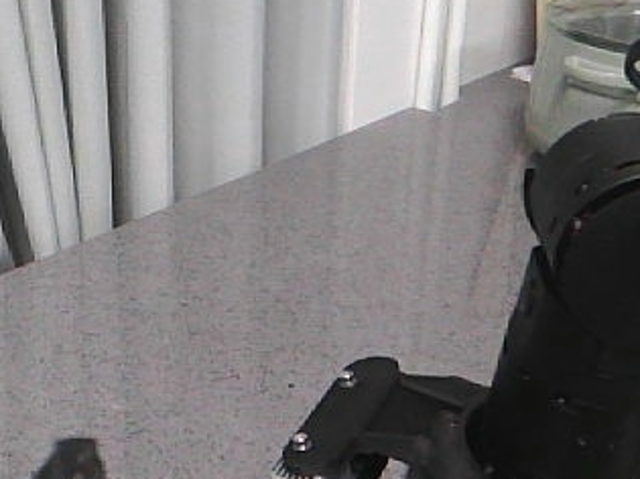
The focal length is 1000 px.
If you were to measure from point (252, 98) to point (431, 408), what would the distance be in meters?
0.58

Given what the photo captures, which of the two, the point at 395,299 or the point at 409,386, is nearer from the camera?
the point at 409,386

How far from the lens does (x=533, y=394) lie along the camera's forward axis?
1.061 feet

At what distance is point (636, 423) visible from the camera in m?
0.31

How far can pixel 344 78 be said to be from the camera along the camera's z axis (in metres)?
1.03

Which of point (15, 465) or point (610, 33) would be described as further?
point (610, 33)

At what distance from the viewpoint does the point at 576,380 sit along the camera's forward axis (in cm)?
31.1

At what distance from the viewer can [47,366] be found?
627mm

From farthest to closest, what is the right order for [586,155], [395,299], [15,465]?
[395,299] → [15,465] → [586,155]

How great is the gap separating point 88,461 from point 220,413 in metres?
0.50

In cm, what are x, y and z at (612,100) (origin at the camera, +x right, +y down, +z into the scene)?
(24.6, -11.8, 86.5)

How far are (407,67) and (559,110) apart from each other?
0.23m

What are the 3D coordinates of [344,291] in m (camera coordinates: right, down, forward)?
(0.018, 0.038, 0.734)

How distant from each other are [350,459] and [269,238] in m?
0.44

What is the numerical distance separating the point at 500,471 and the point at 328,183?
0.58 metres

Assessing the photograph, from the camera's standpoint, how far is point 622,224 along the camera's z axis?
0.29 metres

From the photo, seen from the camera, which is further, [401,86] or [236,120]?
[401,86]

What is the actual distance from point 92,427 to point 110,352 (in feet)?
0.25

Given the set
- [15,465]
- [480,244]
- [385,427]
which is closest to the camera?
[385,427]

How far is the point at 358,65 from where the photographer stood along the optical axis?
1.04 m

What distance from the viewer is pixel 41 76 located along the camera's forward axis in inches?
28.66

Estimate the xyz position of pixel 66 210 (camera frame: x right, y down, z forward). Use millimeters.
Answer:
(-203, -24, 790)

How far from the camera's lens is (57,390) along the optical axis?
607mm
